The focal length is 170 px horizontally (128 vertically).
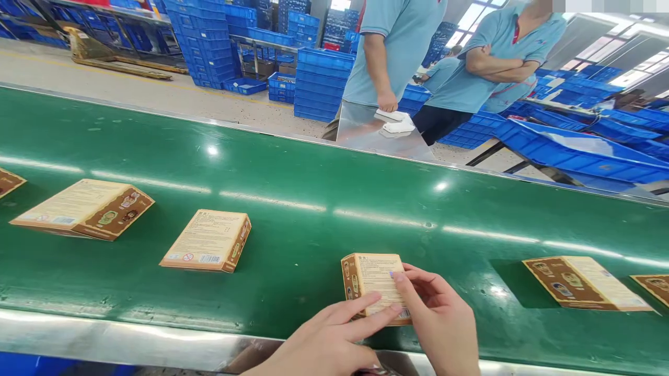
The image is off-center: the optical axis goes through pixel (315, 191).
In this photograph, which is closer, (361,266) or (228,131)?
(361,266)

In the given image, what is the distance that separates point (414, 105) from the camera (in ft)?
6.19

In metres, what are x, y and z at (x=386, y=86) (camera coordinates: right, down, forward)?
(0.332, -0.657, 0.785)

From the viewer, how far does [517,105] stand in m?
4.30

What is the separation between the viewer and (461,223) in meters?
0.43

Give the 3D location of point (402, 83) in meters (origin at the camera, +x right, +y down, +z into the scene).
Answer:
(0.452, -0.746, 0.869)

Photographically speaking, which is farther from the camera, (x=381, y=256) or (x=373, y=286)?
(x=381, y=256)

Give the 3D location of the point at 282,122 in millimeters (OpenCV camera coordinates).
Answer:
(-398, -1107, 2024)

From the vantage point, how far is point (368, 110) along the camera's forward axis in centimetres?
98.9

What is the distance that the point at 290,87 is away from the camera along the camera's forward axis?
232.8 centimetres

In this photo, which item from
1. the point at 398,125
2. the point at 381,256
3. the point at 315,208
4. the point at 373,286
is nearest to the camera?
the point at 373,286

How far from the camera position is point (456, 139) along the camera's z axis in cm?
251.9

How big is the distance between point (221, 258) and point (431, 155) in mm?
814

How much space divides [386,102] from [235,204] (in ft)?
3.09

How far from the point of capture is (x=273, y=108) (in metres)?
2.26

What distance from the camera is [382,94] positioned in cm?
80.7

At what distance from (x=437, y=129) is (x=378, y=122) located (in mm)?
734

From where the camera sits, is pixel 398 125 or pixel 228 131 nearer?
pixel 228 131

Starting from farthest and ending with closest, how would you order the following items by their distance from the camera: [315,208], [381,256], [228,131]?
[228,131] → [315,208] → [381,256]

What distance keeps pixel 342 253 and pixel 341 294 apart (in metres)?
0.08

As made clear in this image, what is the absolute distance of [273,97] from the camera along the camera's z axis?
2412 millimetres

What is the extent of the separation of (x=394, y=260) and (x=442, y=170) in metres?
0.56

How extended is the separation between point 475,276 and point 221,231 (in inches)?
19.19
